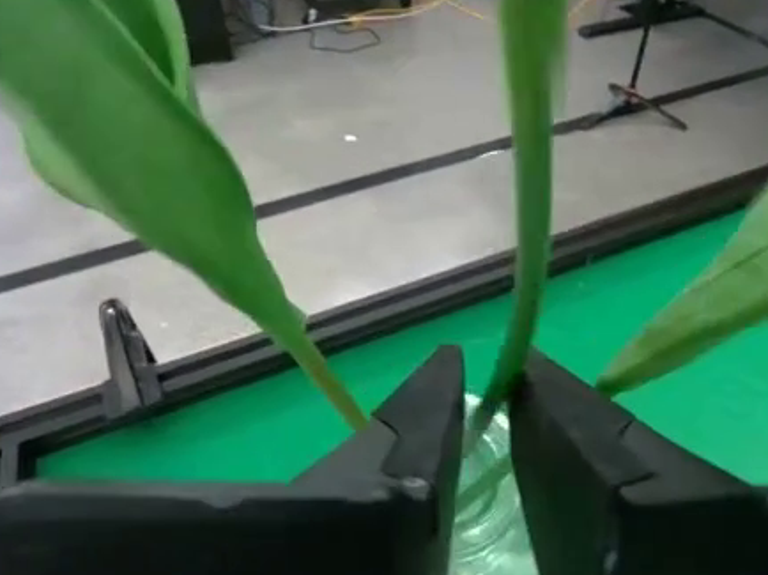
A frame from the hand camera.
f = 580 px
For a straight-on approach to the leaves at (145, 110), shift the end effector 44 millimeters left and 50 millimeters up.
